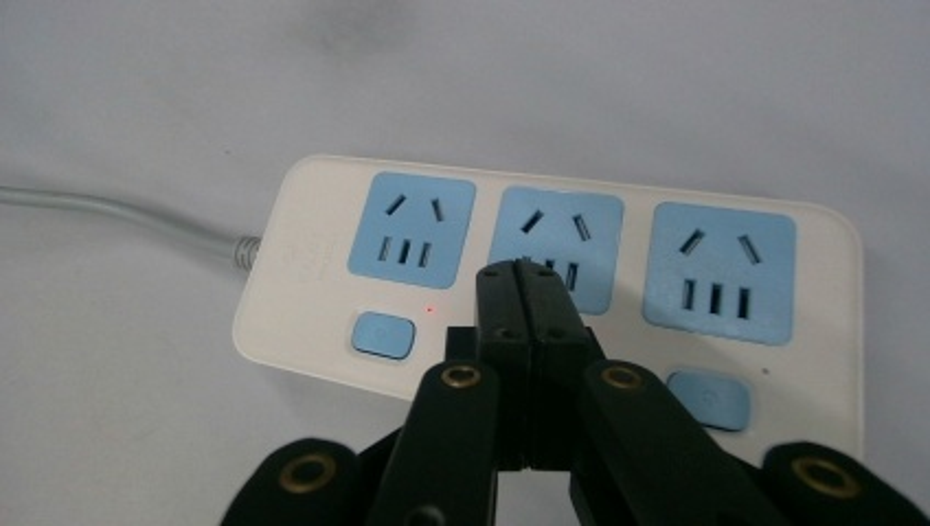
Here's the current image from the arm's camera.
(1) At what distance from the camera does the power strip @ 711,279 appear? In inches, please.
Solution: 4.7 in.
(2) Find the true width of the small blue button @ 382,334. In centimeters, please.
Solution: 1.0 cm.
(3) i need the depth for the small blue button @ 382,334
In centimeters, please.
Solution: 13.3 cm.
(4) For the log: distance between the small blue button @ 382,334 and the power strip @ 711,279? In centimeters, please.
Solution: 8.7 cm.
